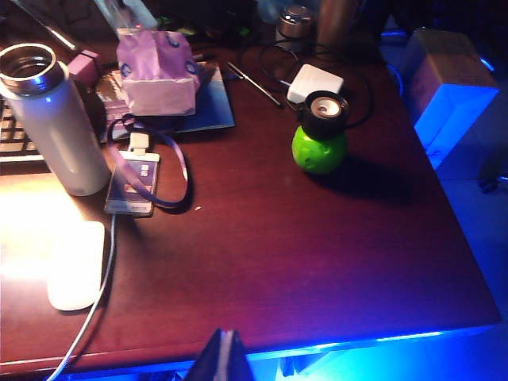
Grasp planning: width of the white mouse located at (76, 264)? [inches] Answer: 2.6
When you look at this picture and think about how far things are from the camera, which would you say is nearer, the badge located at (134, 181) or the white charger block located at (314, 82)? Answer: badge
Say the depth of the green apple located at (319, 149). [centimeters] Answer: 50.2
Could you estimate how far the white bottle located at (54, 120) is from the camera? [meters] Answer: 0.381
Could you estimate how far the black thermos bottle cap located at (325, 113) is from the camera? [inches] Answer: 18.8
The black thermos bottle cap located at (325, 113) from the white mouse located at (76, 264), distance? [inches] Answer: 14.4
